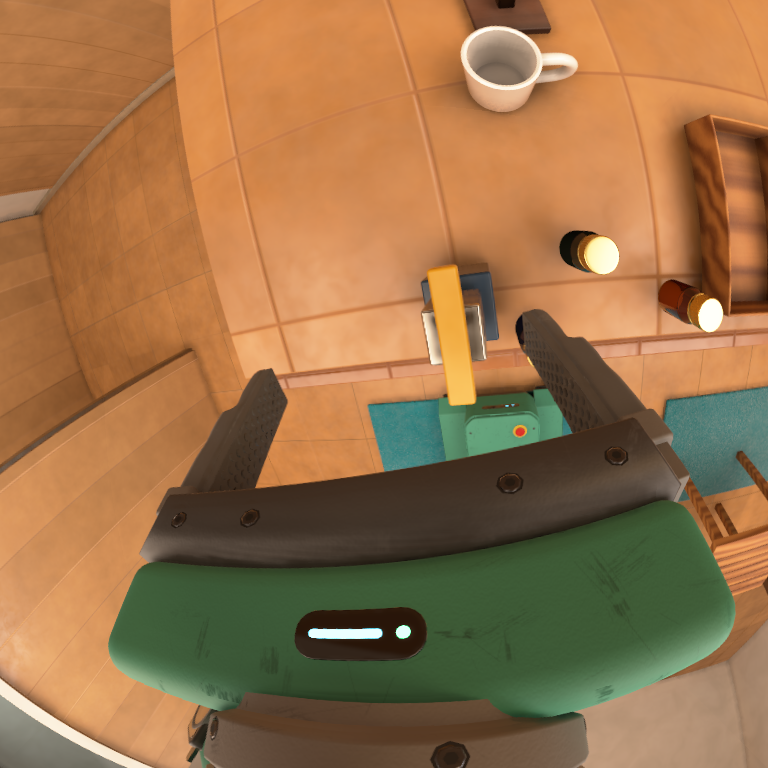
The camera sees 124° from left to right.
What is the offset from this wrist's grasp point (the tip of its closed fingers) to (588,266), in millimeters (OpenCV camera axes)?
(139, -72, 61)

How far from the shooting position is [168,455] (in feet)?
4.693

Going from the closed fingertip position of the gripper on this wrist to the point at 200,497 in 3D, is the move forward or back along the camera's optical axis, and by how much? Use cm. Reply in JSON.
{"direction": "back", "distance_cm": 7.9}

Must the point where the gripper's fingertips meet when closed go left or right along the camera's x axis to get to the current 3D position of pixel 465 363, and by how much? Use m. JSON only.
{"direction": "right", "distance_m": 0.039}

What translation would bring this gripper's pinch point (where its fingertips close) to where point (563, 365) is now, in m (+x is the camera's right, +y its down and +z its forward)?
(0.050, 0.005, -0.051)

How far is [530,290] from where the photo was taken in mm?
301

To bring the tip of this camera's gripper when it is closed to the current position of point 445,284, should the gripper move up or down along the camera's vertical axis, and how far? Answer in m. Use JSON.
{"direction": "up", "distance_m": 0.041}

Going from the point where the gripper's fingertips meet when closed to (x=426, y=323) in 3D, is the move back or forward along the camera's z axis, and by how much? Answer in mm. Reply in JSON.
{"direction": "forward", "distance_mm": 45}

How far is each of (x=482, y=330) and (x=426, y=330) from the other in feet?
0.104

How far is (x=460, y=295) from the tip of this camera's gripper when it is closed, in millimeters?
56

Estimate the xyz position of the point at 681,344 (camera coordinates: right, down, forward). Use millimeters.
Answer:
(349, -46, 314)

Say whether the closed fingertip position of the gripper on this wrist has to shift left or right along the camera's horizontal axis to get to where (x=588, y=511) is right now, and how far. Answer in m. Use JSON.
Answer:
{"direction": "right", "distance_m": 0.026}

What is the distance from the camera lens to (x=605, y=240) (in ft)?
0.662

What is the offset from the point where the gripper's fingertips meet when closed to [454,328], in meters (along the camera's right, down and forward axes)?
(0.032, -0.019, 0.034)

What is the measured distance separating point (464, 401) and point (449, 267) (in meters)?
0.077

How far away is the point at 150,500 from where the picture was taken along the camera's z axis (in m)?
1.288

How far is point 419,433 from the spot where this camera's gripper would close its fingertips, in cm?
135.9

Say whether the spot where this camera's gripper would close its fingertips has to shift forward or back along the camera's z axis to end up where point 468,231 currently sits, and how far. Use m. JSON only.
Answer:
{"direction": "forward", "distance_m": 0.141}

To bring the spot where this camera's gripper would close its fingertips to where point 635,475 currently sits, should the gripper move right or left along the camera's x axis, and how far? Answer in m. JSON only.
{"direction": "right", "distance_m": 0.037}

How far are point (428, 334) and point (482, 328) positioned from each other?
3.1cm
